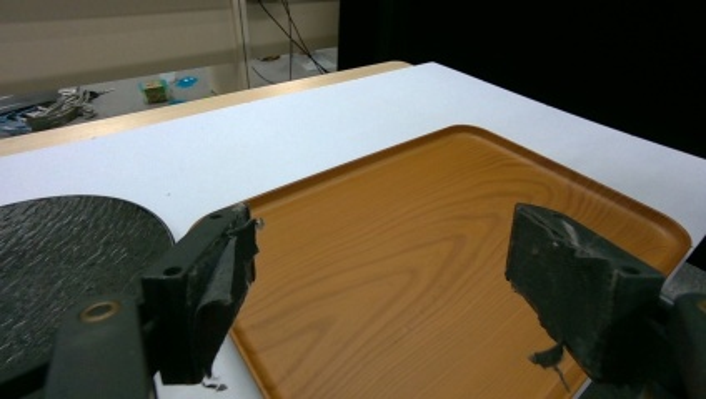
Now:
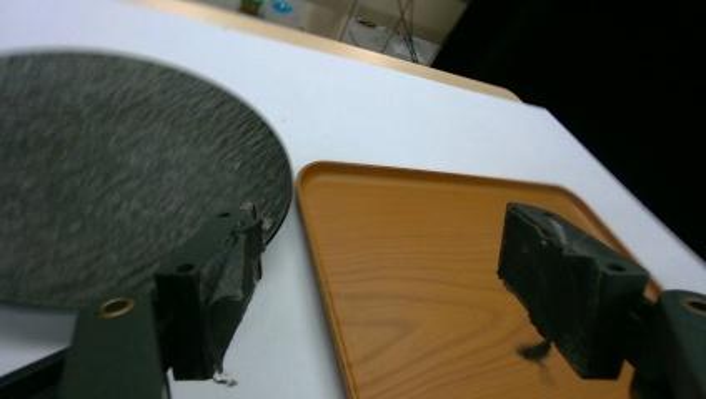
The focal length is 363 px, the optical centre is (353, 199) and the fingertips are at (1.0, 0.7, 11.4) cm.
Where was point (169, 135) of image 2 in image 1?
[50, 261]
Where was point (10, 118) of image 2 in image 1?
out of view
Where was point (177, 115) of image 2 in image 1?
[54, 240]
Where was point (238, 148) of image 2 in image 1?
[122, 242]
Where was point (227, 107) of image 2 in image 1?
[101, 209]
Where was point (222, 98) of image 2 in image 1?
[94, 204]
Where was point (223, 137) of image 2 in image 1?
[105, 238]
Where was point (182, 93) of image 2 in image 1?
[53, 218]
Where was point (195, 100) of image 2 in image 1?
[68, 218]
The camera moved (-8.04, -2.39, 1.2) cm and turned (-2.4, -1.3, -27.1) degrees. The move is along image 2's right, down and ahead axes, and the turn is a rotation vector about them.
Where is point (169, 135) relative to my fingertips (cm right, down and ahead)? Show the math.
Match in image 1: (50, 261)
Lens distortion: small
Without the rotation = (50, 261) rotated by (2.4, 1.3, 27.1) degrees = (71, 105)
Parallax in x = 71 − 169 = -98 px
Pixels from centre = 71 − 353 = -282 px
Depth = (focal length × move right − pixels from centre × move ahead) ÷ parallax = (363 × (-8.04) − (-282) × 1.2) ÷ (-98) = (-2918.52 − (-338.4)) ÷ (-98) = -2580.12 ÷ (-98) = 26.3 cm
Right of the camera ≈ -13.5 cm
Down from the camera ≈ -4.7 cm
From the fingertips = (right, down, depth) − fingertips = (-13.5, -4.7, 26.3) − (1.0, 0.7, 11.4) = (-14.5, -5.4, 14.9) cm
If I closed now, would that point be between the fingertips? no
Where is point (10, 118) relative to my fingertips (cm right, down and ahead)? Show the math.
Match in image 1: out of view, so can't triangulate
Depth ≈ 21.4 cm
Right of the camera ≈ -20.4 cm
Down from the camera ≈ -4.8 cm
From the fingertips = (right, down, depth) − fingertips = (-20.4, -4.8, 21.4) − (1.0, 0.7, 11.4) = (-21.4, -5.5, 10.0) cm
If I closed now, would that point be between the fingertips? no
